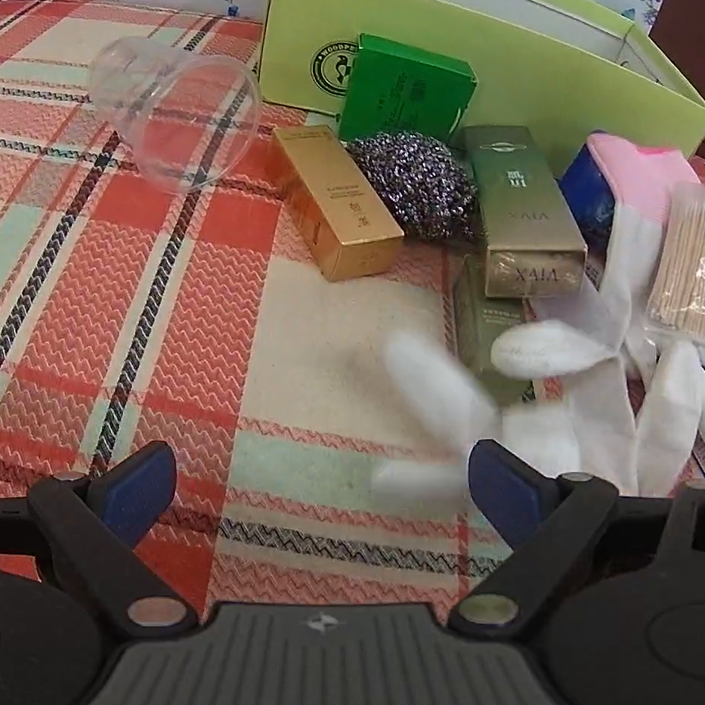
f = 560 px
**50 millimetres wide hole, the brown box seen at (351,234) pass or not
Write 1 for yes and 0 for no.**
1

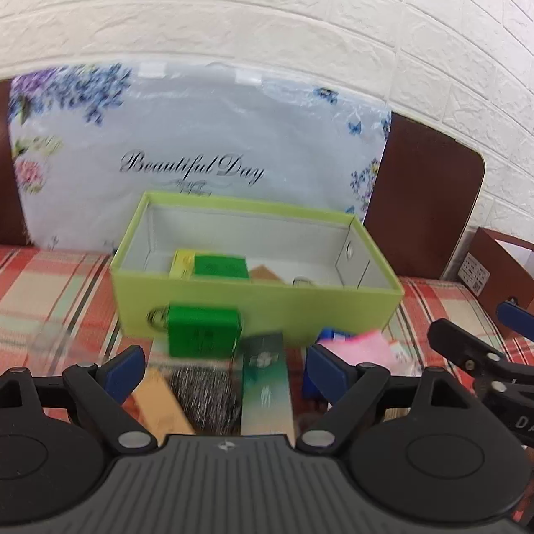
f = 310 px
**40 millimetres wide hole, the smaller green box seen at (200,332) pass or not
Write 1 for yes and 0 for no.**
0

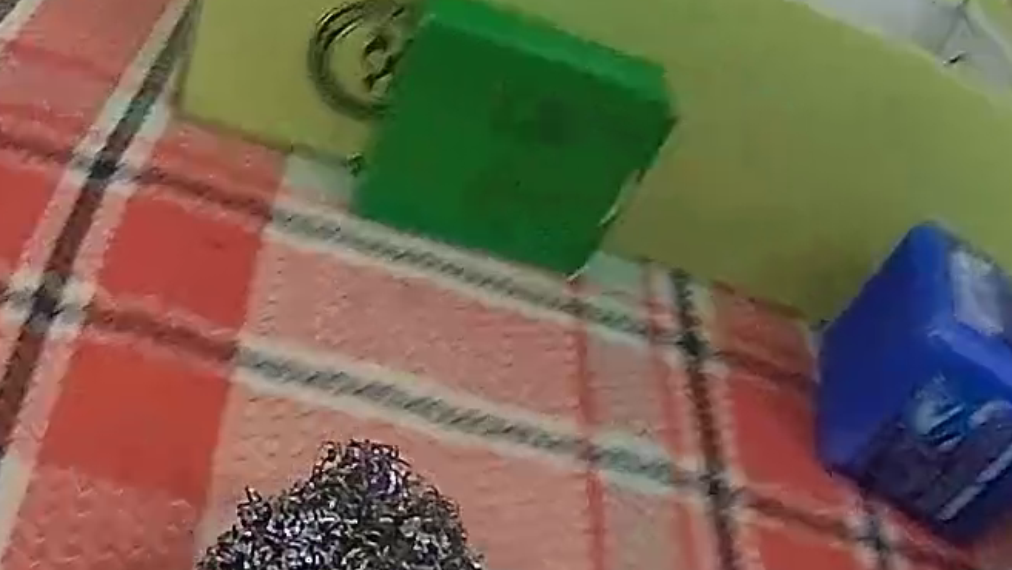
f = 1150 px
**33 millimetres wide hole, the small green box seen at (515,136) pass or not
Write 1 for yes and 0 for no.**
0

